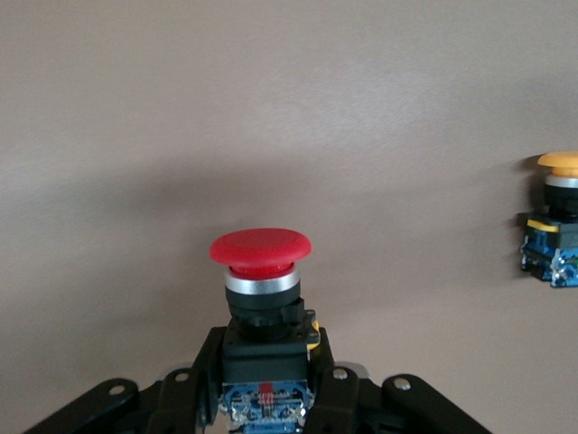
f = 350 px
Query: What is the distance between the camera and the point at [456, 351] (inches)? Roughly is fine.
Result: I'd estimate 9 inches.
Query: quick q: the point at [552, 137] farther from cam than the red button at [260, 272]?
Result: Yes.
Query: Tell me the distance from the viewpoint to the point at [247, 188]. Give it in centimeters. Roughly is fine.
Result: Approximately 21 centimeters.
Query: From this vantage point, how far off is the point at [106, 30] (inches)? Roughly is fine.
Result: Close to 8 inches.
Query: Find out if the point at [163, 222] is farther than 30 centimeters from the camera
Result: No.
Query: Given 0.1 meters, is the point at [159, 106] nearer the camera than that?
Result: No.
